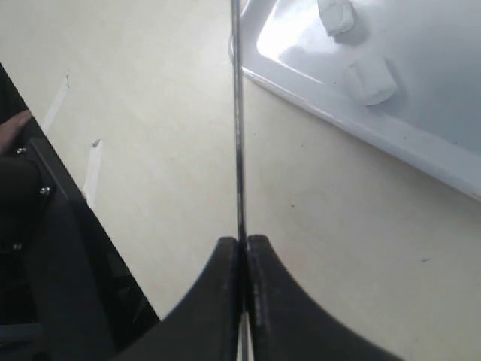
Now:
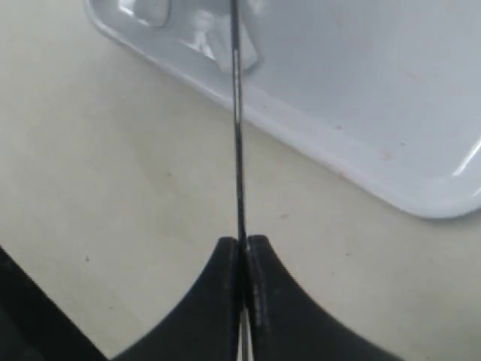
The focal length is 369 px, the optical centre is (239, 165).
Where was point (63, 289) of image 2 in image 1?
hidden
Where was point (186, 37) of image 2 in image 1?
[322, 74]
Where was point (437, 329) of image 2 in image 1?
out of view
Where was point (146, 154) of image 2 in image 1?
[270, 184]
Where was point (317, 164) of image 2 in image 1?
[468, 201]
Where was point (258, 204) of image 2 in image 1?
[391, 244]
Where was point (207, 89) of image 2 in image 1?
[340, 121]
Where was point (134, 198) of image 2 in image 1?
[253, 227]
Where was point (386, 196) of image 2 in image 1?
out of view
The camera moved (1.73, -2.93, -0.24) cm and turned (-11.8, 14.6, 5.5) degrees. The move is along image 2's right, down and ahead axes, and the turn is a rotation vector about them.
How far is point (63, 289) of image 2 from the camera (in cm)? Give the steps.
Same point in image 1: hidden, so can't triangulate
Depth by eye: about 27.2 cm
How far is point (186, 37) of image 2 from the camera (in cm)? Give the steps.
Same point in image 1: (322, 74)
Lens distortion: small
Without the rotation = (322, 74) rotated by (11.8, -14.6, -5.5) degrees = (216, -13)
Disparity in y = -13 - 37 = -50 px
Pixels from centre = -13 - 165 = -178 px
Depth = (focal length * move down - pixels from centre * move ahead) / disparity = (369 * (-2.93) - (-178) * (-0.24)) / (-50) = (-1081.17 - 42.72) / (-50) = -1123.89 / (-50) = 22.5 cm
